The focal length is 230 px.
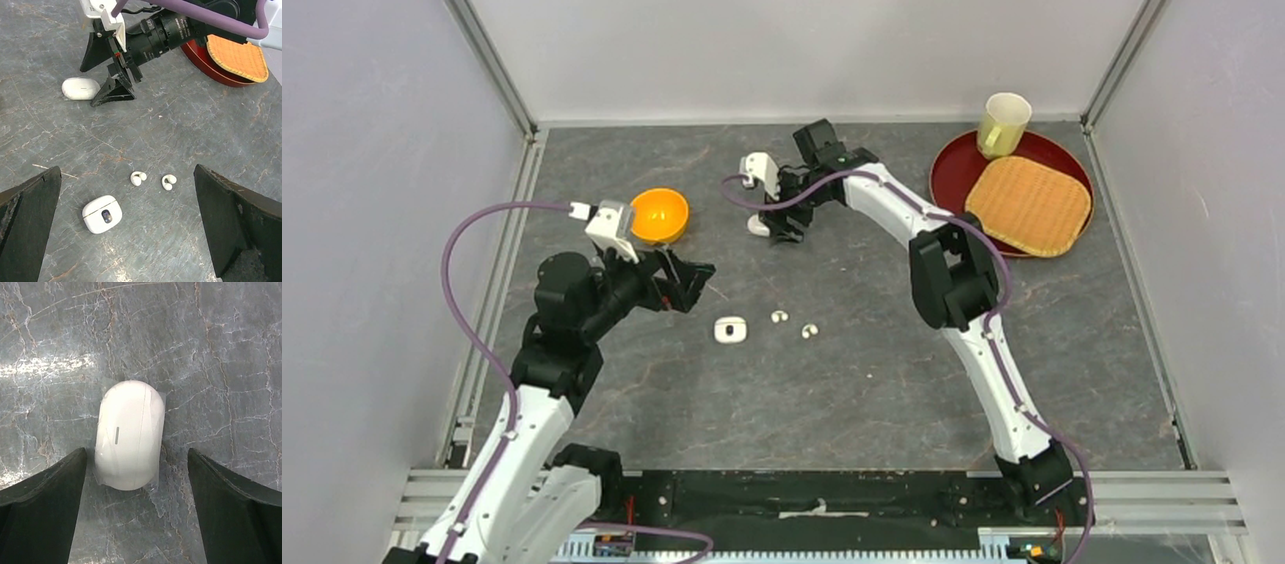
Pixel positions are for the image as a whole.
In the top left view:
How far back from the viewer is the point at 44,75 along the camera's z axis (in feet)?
1.30

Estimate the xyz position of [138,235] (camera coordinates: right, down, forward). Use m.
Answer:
(-0.003, 0.143, 0.346)

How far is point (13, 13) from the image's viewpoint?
42.7 cm

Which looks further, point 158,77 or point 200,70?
point 200,70

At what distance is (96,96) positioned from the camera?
1.278 feet

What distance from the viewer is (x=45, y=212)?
12.0 centimetres

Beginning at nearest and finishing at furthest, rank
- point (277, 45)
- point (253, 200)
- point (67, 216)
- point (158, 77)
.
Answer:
point (253, 200) → point (277, 45) → point (67, 216) → point (158, 77)

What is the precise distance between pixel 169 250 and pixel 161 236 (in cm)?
2.4

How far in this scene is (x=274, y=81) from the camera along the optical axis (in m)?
0.73

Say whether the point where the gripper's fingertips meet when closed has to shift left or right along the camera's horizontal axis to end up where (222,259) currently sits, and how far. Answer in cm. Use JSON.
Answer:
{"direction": "right", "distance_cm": 4.6}

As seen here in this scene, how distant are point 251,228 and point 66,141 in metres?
0.32

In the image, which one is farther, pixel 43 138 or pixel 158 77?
pixel 158 77

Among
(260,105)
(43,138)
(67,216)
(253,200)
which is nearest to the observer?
(253,200)

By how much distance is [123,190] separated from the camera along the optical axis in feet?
1.21

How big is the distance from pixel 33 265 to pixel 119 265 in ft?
0.79

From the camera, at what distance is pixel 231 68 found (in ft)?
1.96

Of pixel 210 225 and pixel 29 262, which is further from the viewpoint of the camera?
pixel 210 225

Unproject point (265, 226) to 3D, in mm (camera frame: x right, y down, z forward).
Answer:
(39, 27, 73)

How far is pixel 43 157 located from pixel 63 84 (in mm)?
133

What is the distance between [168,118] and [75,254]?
0.986 ft

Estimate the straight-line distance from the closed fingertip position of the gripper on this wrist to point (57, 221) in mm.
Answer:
211

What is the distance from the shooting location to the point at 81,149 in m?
0.37

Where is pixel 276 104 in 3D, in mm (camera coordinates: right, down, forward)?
(388, -105, 675)

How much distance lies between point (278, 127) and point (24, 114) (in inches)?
24.15

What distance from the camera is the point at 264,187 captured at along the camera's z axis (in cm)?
50.4

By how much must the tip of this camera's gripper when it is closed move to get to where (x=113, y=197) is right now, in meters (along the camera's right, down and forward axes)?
(-0.035, 0.068, 0.207)

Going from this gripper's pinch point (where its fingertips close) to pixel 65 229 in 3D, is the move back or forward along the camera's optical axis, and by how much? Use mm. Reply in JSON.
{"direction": "forward", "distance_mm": 158}
